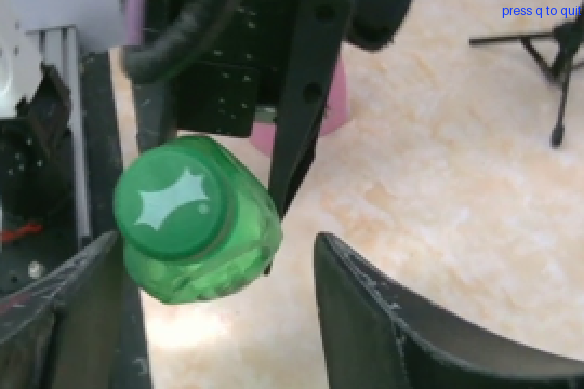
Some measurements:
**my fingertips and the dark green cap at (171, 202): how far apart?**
2.6 centimeters

